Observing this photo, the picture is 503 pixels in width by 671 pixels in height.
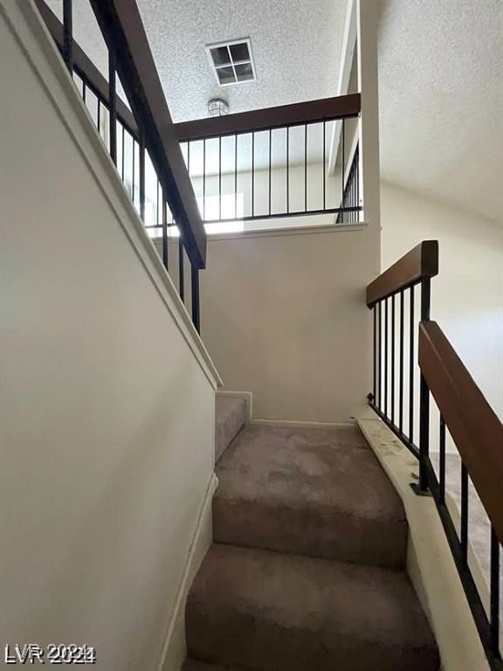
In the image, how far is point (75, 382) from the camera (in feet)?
1.84

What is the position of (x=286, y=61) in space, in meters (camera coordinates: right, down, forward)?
(0.32, -2.51, 2.79)

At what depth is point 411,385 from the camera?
1.18 metres

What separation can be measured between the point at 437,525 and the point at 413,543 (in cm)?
9

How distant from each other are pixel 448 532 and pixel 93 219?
1.19m

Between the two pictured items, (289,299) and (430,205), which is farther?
(430,205)

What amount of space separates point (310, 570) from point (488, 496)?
2.33 feet

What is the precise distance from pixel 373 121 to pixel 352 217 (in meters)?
0.69

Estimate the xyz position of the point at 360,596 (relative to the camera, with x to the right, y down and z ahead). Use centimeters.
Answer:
(32, 77, 90)

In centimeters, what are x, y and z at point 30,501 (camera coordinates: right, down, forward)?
(-34, 26, 47)

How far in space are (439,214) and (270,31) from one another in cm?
273

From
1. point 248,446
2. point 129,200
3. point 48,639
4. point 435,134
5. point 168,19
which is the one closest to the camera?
point 48,639

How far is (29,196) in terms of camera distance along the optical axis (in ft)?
1.56

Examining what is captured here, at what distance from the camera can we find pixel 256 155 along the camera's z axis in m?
3.98

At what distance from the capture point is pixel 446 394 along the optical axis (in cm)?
75

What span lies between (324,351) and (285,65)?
9.04 feet

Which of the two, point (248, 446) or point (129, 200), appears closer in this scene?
point (129, 200)

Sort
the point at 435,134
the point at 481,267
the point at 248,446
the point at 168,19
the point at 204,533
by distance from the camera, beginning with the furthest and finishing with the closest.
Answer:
the point at 481,267
the point at 435,134
the point at 168,19
the point at 248,446
the point at 204,533

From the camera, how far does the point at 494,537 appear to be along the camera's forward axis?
1.95 ft

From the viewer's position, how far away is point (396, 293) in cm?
139

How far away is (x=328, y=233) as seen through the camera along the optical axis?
79.0 inches

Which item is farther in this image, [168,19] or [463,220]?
[463,220]

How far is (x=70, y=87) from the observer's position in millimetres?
527
